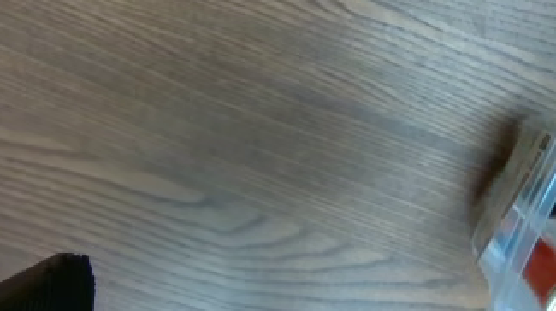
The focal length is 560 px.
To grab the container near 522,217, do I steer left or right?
right
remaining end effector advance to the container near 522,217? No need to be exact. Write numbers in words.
sixteen centimetres
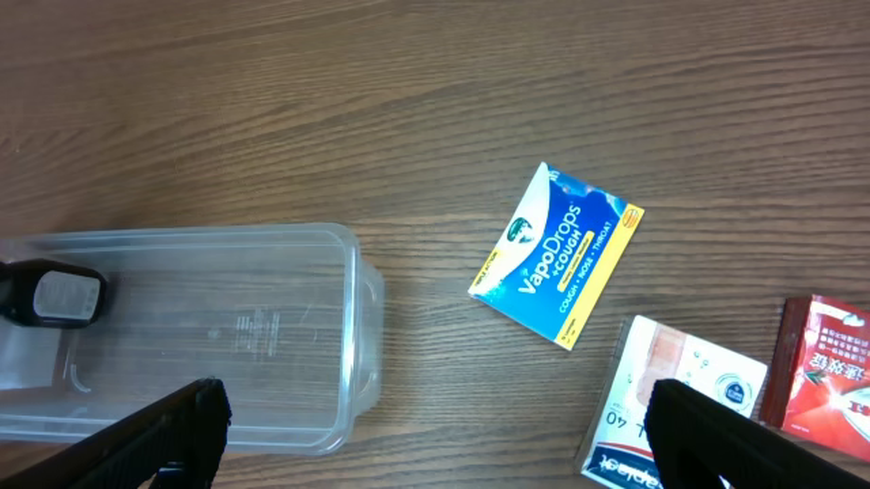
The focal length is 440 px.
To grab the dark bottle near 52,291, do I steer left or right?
left
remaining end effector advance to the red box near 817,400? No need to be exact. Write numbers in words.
thirteen centimetres
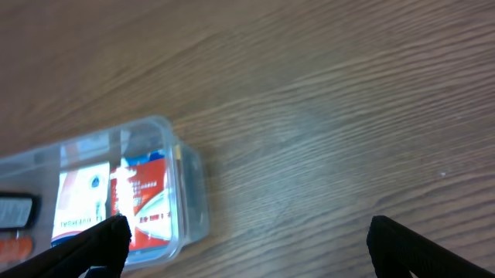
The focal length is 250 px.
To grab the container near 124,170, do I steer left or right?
left
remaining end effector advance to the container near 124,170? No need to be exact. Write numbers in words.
seventeen centimetres
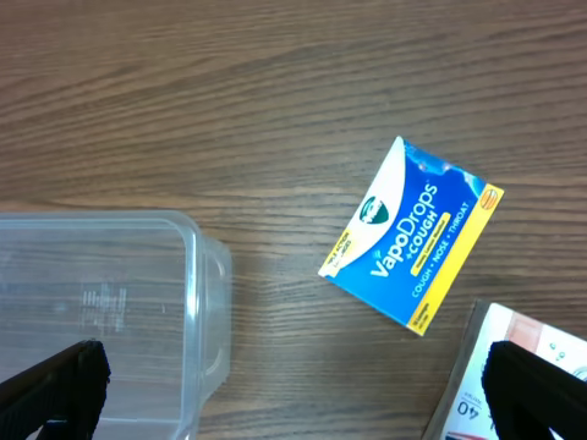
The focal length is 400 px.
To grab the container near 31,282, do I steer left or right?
left
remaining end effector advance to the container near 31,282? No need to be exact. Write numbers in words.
twenty-one centimetres
